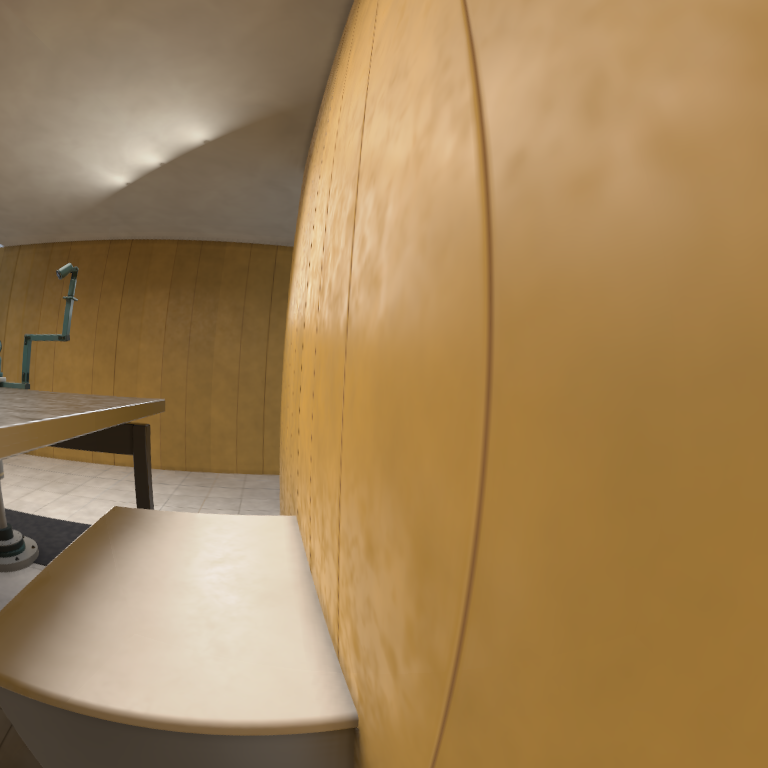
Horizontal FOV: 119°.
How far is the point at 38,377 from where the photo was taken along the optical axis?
2.816m

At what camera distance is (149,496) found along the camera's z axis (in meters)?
1.156

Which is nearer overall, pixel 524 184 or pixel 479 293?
pixel 524 184

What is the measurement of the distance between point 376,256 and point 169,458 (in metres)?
3.852

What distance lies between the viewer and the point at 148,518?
2.626 feet

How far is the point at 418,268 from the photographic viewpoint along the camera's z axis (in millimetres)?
219

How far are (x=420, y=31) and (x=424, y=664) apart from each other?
0.484m

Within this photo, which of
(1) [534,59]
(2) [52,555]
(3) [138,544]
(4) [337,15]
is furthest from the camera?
(2) [52,555]

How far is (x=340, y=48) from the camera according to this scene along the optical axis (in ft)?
3.308

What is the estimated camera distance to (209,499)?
2.643 metres

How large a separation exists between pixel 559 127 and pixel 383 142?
27.1 centimetres

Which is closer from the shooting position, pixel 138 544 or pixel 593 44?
pixel 593 44

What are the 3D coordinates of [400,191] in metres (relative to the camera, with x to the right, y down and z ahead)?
(0.013, -0.148, 0.257)

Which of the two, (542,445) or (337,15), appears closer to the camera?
(542,445)

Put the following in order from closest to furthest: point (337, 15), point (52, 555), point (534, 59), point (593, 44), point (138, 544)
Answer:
point (593, 44), point (534, 59), point (138, 544), point (337, 15), point (52, 555)

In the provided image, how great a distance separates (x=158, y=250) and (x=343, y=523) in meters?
4.057

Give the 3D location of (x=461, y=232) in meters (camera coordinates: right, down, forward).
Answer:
(0.038, -0.074, 0.167)

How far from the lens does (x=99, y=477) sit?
104.12 inches

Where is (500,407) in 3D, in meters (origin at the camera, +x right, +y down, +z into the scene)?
(0.044, 0.009, 0.135)

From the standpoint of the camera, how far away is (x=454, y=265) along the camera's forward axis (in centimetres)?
17.4

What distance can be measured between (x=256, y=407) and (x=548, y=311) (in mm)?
3782

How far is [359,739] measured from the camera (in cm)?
29.5

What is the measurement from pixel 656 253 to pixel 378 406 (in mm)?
230
